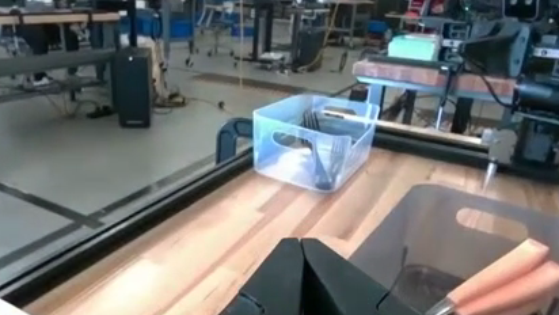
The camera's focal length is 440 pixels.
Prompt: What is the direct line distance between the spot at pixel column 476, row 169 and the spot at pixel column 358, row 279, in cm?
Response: 68.1 centimeters

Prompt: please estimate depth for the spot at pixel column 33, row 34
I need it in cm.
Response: 344.8 centimeters

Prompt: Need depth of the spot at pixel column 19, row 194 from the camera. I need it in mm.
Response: 2368 millimeters

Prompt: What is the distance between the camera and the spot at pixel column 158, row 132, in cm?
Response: 354.4 centimeters

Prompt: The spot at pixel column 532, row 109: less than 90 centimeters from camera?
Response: Yep

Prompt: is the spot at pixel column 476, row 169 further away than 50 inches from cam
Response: Nope

